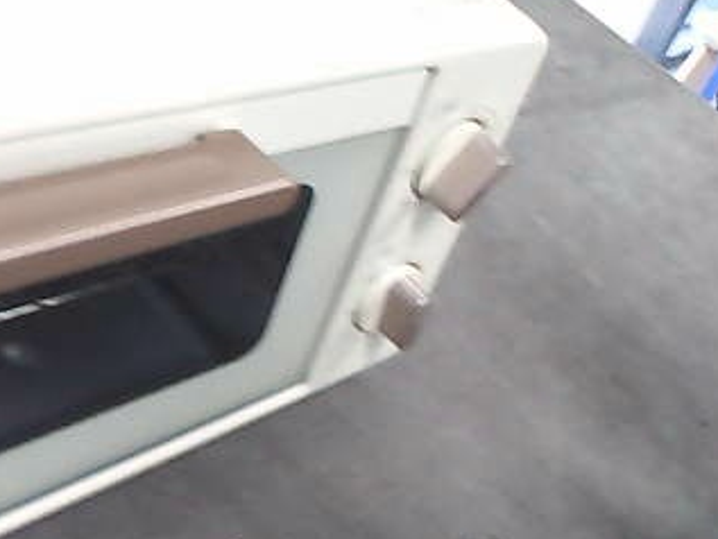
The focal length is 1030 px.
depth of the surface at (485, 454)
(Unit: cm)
51.3 centimetres
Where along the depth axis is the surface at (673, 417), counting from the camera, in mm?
580 millimetres
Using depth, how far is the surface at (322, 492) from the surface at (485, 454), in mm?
95 millimetres
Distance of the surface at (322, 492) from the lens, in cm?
46.4 centimetres
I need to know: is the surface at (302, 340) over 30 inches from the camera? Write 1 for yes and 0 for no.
0
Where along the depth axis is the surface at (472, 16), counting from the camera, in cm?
38.1 centimetres
